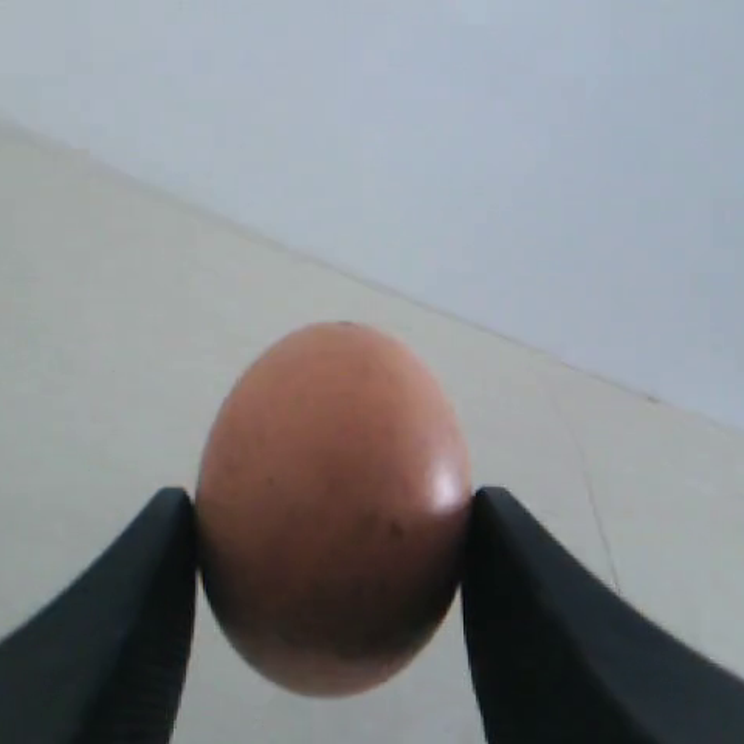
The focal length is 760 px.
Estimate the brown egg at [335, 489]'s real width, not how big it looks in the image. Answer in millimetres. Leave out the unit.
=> 38
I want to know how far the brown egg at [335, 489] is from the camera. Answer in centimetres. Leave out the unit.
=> 10.3
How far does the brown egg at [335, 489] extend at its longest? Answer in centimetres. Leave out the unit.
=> 5.5
